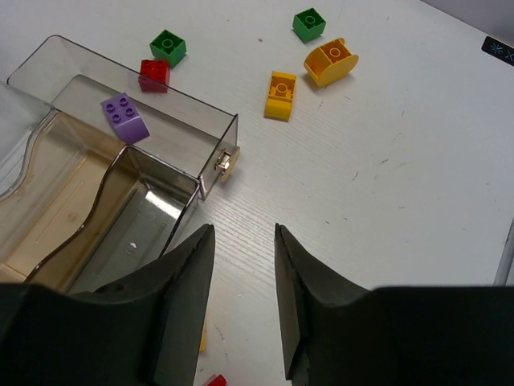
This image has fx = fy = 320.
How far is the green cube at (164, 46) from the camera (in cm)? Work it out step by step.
Actual span ≈ 4.0 cm
Edges: (154, 40), (183, 57)
Span in the image = √((183 - 154)² + (57 - 40)²) = 34 px
Depth = focal length × actual span / span in the image = 320 × 4.0 / 34 = 37.6 cm
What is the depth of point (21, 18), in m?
0.413
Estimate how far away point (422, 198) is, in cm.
37.4
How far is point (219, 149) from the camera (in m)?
0.311
